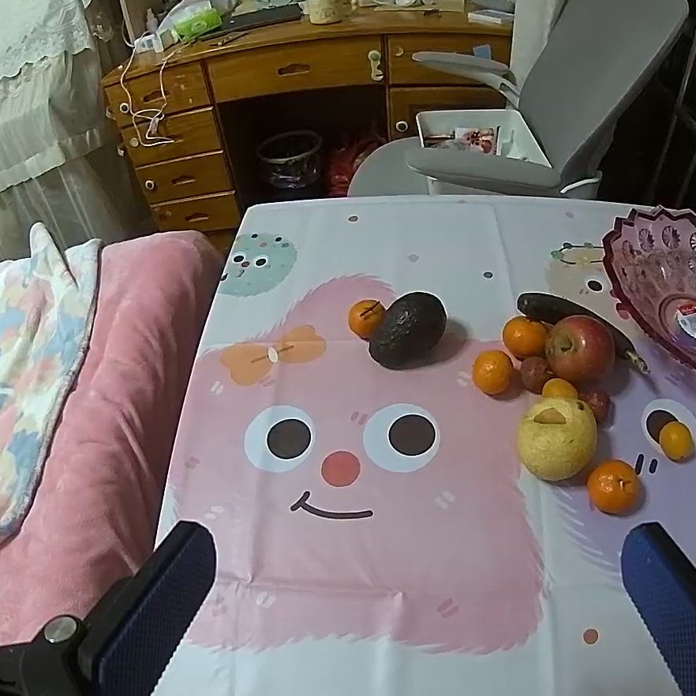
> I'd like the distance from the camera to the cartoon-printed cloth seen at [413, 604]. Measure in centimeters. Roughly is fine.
approx. 35 centimeters
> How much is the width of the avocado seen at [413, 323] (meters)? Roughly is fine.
approx. 0.06 meters
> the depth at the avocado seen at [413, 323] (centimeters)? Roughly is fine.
approx. 45 centimeters
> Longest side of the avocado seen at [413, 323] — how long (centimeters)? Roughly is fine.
approx. 8 centimeters
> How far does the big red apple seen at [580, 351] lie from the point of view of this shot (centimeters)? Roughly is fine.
approx. 41 centimeters
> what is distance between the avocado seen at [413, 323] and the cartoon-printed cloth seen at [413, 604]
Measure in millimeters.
approx. 249 millimeters
